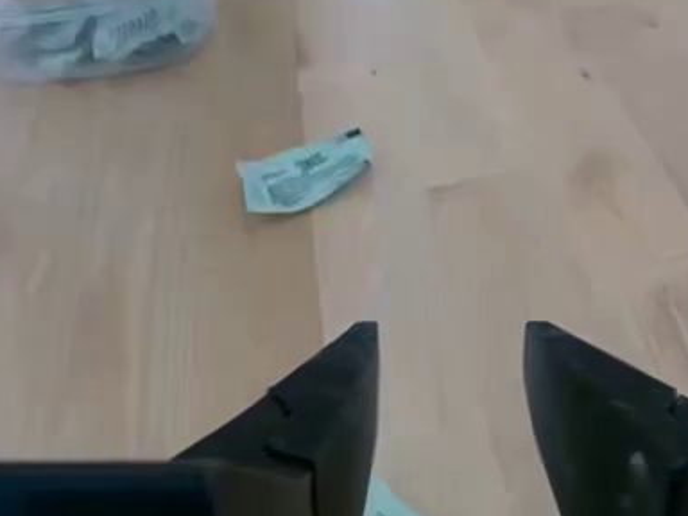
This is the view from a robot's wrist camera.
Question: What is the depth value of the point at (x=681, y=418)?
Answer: 6.5 centimetres

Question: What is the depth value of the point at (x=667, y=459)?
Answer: 5.8 centimetres

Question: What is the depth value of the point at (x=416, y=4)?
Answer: 31.7 centimetres

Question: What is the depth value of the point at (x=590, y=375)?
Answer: 7.8 centimetres

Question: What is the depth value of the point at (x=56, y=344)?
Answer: 22.6 centimetres

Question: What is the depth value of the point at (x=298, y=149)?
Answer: 25.8 centimetres

